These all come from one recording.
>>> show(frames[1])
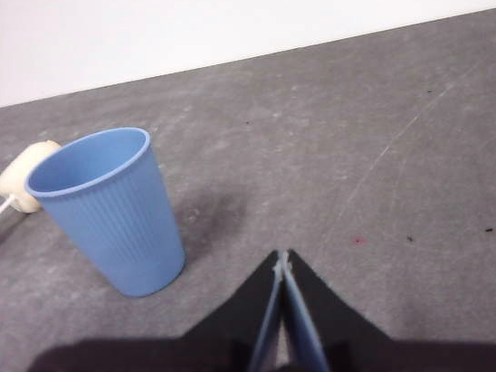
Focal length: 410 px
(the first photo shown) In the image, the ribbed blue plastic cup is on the left.
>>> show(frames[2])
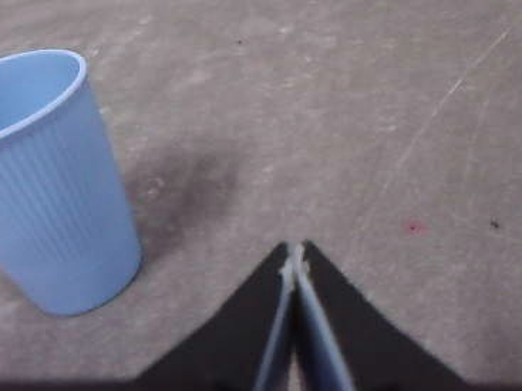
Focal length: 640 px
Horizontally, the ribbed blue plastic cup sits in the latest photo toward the left.
